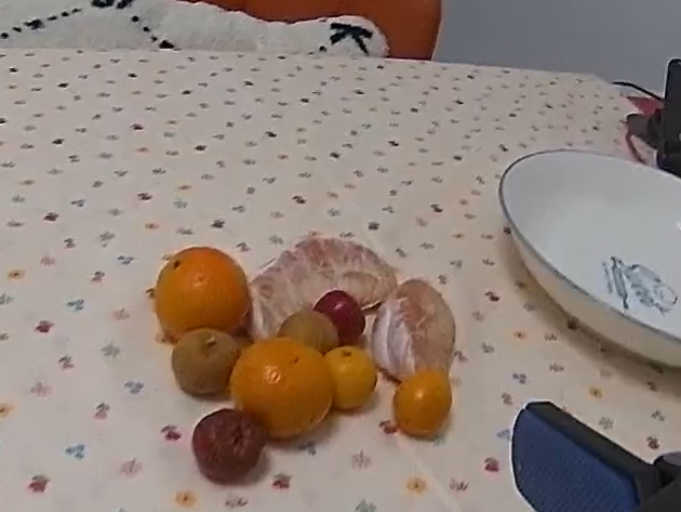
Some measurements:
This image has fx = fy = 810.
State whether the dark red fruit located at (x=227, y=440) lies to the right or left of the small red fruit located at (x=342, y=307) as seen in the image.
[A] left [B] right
[A]
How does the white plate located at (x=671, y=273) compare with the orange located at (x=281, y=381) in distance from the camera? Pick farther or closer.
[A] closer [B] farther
[B]
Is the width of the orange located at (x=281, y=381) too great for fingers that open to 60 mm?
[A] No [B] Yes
[A]
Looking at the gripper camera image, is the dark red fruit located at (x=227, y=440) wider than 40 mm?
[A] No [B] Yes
[A]
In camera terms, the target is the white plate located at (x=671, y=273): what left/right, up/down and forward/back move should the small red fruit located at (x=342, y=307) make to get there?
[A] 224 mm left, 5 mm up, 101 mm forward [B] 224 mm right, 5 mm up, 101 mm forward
[B]
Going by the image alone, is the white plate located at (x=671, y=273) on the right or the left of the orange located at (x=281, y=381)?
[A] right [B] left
[A]
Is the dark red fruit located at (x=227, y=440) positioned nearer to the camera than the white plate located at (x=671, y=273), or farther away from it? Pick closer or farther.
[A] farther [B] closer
[B]
